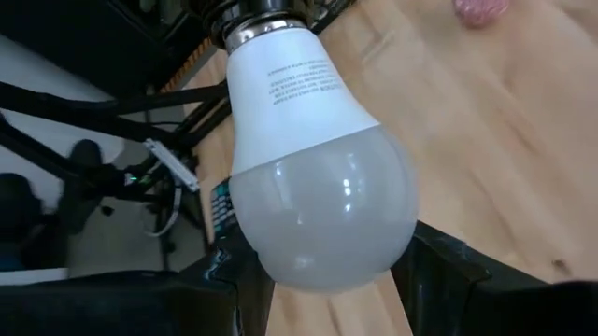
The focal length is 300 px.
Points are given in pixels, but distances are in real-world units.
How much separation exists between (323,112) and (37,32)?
7.031 ft

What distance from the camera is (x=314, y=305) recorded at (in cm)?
46.6

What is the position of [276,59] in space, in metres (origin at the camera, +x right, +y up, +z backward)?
(-0.009, 0.034, -0.093)

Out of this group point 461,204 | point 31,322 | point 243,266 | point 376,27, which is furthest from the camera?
point 376,27

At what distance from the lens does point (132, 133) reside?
24.24 inches

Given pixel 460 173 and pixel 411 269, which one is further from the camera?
pixel 460 173

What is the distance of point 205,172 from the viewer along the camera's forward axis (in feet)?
2.324

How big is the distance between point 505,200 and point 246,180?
1.200 feet

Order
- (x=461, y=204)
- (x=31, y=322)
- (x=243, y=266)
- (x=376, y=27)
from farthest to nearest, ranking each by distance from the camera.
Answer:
1. (x=376, y=27)
2. (x=461, y=204)
3. (x=243, y=266)
4. (x=31, y=322)

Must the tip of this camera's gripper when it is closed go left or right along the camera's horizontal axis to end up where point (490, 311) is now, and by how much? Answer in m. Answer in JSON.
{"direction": "right", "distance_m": 0.022}

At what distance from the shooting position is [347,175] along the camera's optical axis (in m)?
0.078

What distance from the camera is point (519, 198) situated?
1.123 ft

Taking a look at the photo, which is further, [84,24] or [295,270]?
[84,24]

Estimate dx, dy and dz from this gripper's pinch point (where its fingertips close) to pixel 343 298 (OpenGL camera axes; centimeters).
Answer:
(4.5, -16.8, -33.2)

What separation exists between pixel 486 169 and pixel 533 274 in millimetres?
124

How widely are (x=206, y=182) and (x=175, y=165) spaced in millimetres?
76

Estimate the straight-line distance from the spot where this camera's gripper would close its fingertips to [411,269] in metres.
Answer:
0.034

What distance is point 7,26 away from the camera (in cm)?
150.8

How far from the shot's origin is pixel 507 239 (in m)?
0.341

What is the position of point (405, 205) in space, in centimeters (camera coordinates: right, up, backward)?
(2.7, -1.0, -8.3)

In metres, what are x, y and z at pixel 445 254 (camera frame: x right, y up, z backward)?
(0.032, -0.019, -0.070)

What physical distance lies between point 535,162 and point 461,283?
0.363 m

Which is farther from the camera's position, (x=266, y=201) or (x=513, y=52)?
(x=513, y=52)

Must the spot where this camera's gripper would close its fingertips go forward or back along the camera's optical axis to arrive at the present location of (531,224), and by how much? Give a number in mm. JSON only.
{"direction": "forward", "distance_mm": 222}

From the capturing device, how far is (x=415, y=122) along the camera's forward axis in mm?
433

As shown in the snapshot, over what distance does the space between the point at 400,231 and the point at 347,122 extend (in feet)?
0.108

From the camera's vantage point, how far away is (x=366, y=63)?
50.5 cm
